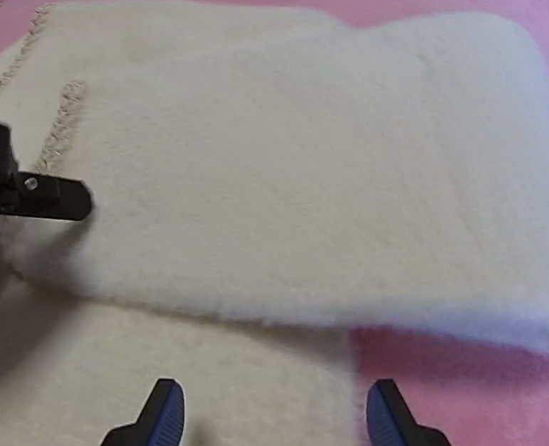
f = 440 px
Tell me the distance between the camera and the spot at (334, 228). (in mm) No need to be exact. Answer in JSON.
Answer: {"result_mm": 160}
What's nearer the camera in this picture, the spot at (382, 176) or the spot at (224, 78)? Answer in JSON.
Answer: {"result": "spot at (382, 176)"}
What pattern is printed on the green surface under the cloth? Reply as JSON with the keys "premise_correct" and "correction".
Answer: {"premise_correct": false, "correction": "The surface under the cloth is pink, not green, and it has no clear printed pattern."}
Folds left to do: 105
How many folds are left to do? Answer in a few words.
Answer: 105 folds
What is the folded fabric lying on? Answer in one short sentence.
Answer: The folded fabric is lying on a pink surface.
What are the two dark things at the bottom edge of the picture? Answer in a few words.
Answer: The gripper's fingertips
distance from camera to the cream fleece garment located at (287, 155) (mm)? No need to be exact. Answer in JSON.
Answer: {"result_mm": 184}
